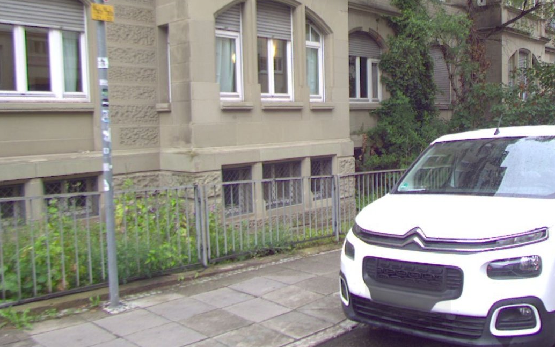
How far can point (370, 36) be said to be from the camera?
47.2ft

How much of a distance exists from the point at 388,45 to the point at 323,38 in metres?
3.87

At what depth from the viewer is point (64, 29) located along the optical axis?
8773 millimetres

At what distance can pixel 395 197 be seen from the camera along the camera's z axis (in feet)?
14.8

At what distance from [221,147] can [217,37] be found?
77.6 inches

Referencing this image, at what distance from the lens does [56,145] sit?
337 inches

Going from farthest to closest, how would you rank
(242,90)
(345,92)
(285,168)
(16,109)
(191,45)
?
1. (345,92)
2. (285,168)
3. (242,90)
4. (191,45)
5. (16,109)

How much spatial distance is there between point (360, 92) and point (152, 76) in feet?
21.4

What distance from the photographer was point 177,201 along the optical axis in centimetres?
613

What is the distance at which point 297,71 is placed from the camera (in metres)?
10.8

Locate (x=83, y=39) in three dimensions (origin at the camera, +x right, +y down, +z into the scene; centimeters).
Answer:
(-316, -212, 892)

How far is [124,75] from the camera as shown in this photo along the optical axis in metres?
9.16

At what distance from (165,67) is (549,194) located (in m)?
7.35

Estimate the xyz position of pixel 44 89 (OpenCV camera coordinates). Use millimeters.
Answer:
(-3608, -1252, 8537)

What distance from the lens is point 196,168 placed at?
900cm

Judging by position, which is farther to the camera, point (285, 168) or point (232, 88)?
point (285, 168)

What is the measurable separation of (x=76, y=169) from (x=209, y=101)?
7.72 feet

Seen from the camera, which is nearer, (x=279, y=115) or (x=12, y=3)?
(x=12, y=3)

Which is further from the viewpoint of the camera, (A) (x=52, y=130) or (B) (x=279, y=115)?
(B) (x=279, y=115)

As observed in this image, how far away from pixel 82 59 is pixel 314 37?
15.8 feet

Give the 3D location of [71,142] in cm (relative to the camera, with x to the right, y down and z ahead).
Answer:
(-325, -49, 874)

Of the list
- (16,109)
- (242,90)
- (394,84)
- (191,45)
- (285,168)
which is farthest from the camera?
(394,84)

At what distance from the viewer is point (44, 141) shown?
844cm
